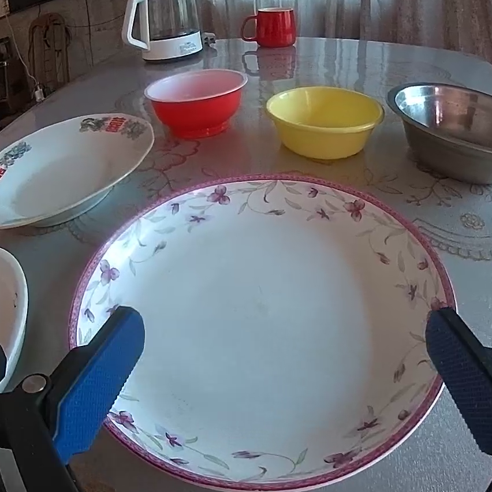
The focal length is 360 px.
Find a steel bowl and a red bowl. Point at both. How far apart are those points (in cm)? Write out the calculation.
Steel bowl: at (468, 131), depth: about 34.9 cm
Red bowl: at (197, 107), depth: about 33.4 cm
Offset in the image plane: about 28.9 cm
Depth offset = 34.9 - 33.4 = 1.5 cm
Distance = sqrt(offset in the image plane^2 + depth offset^2) = sqrt(28.9^2 + 1.5^2) = 28.9 cm
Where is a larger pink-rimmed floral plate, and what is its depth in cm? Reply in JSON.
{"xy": [263, 321], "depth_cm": 18.7}
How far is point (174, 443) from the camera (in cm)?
12.3
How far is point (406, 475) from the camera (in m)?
0.117
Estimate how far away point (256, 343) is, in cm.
17.5
